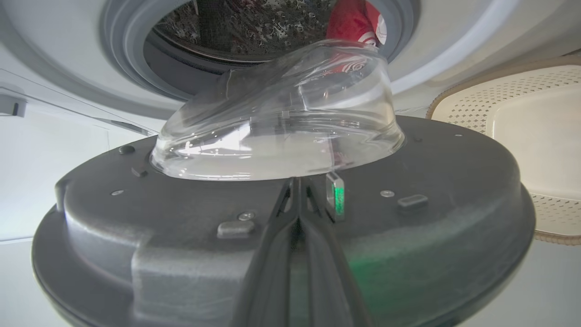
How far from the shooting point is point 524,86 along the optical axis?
0.301 metres

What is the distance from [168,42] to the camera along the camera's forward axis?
0.944 feet

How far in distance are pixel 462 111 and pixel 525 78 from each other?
4.10 inches

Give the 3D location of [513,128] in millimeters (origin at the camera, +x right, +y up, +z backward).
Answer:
(407, 91, -401)

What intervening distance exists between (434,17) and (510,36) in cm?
8.0

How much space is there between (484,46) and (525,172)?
29.3 centimetres

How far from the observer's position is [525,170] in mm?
391

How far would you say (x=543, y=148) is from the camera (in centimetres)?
36.3

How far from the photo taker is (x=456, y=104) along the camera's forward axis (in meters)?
0.380

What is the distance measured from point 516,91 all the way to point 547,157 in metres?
0.141

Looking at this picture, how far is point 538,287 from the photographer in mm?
370

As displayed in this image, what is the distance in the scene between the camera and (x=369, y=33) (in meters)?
0.280

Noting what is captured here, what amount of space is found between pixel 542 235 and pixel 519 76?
9.40 inches

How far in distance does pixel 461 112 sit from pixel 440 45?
0.188 metres

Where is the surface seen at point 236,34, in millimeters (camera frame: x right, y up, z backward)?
(-93, 245, -381)

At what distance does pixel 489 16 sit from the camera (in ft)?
0.655

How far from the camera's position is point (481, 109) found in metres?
0.377

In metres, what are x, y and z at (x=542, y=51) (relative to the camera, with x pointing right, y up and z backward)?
(0.280, 0.142, -0.236)
